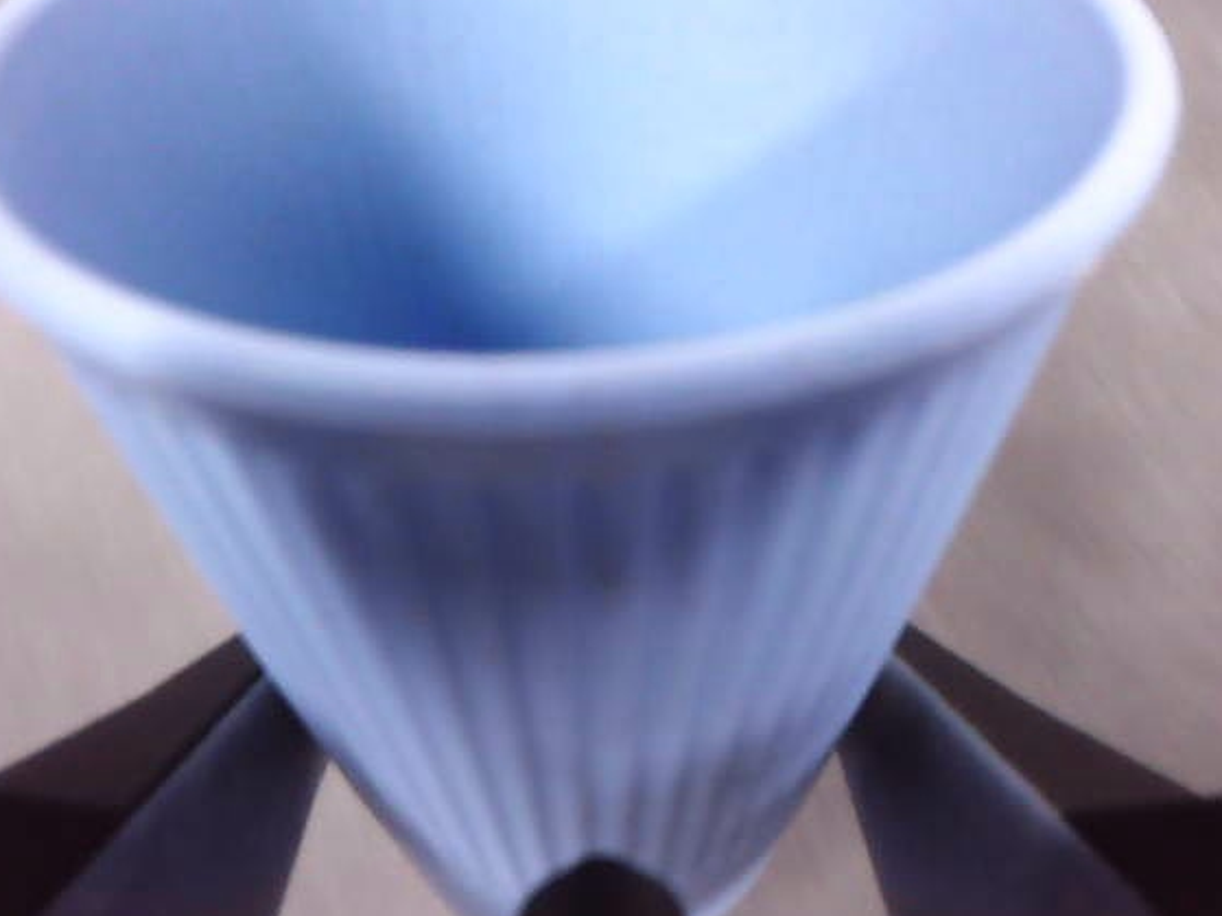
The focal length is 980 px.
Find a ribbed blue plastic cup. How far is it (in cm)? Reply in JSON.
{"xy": [556, 283], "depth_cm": 11.8}
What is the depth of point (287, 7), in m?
0.093
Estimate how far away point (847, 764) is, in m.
0.118
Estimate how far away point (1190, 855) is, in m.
0.064
